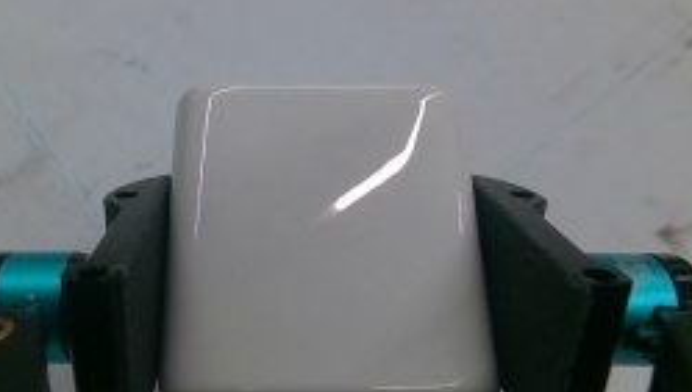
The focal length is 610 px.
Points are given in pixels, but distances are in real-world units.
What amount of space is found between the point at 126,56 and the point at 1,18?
4.2 cm

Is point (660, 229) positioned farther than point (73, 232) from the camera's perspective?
Yes

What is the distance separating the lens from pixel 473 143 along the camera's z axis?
0.18 meters

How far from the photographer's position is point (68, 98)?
0.16 metres

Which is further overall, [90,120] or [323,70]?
[323,70]

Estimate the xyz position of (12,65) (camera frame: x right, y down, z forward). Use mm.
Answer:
(-98, -39, 166)

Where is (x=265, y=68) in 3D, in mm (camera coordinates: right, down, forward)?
(-25, -38, 180)

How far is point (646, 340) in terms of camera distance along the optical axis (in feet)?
0.27

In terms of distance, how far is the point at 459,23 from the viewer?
201mm

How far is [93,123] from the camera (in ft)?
0.53

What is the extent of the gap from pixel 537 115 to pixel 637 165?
0.03 m

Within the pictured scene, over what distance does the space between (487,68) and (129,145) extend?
0.11 m

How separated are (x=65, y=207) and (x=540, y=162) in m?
0.13

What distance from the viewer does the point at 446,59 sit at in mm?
193

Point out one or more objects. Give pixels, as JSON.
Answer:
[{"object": "white charger", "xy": [315, 248]}]

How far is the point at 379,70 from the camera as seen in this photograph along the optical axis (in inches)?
7.35

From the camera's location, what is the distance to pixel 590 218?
17.3 centimetres

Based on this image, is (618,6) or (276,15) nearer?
(276,15)
